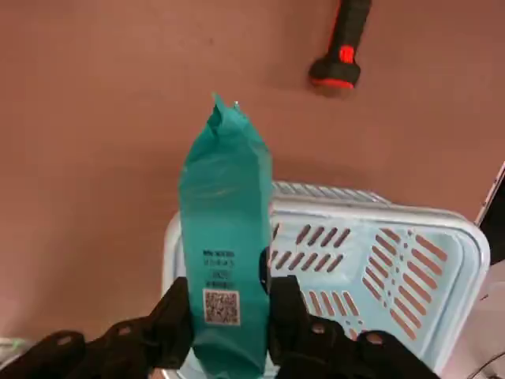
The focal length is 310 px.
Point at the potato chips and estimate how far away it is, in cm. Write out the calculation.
Pixel: (224, 245)
Opposite edges: (181, 237), (270, 237)
Size in the image = 270 - 181 = 89 px
Real size ≈ 3.0 cm
Depth = focal length * real size / size in the image = 310 * 3.0 / 89 = 10.4 cm
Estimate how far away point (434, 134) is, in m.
0.443
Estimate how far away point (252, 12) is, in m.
0.364
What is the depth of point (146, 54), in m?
0.366
